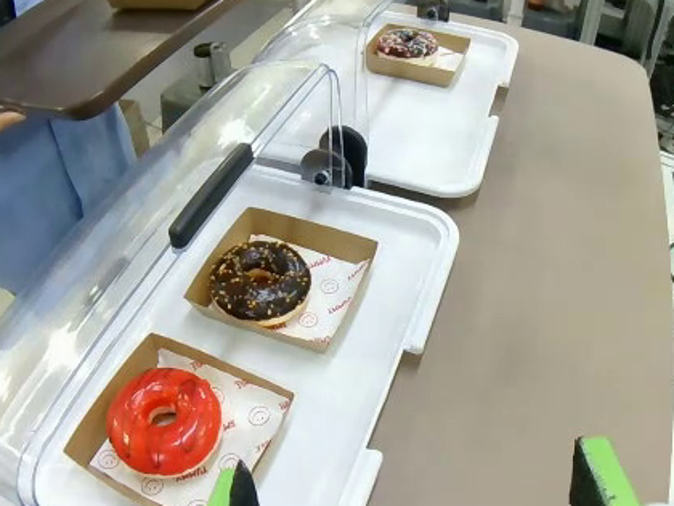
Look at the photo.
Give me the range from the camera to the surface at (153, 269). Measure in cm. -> 32.6 cm
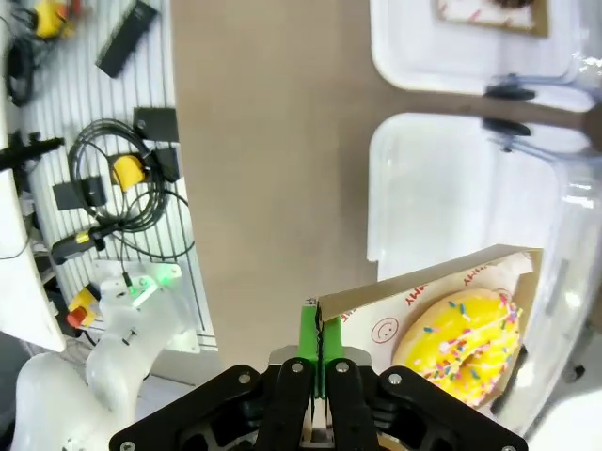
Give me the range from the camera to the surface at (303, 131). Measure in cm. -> 38.9 cm
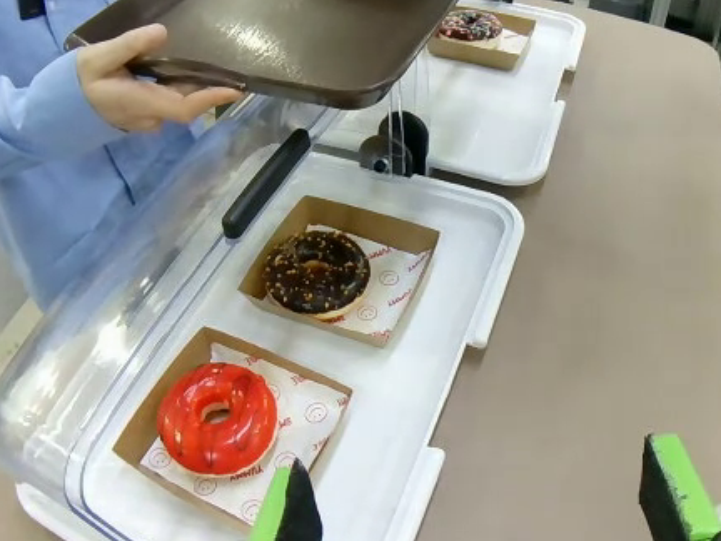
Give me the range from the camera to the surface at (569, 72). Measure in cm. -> 79.8 cm
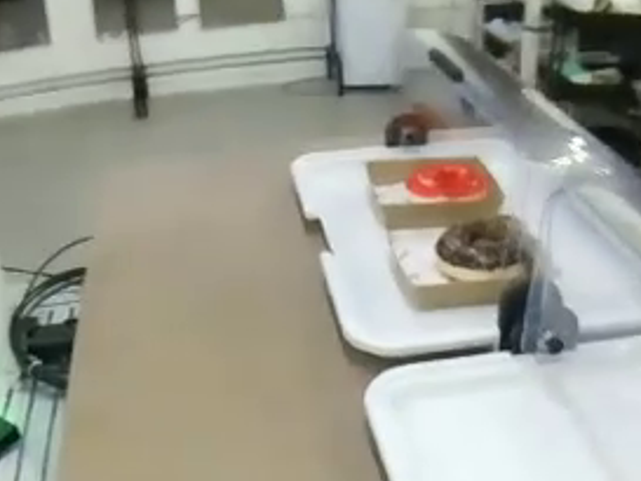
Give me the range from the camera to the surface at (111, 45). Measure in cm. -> 447.3 cm
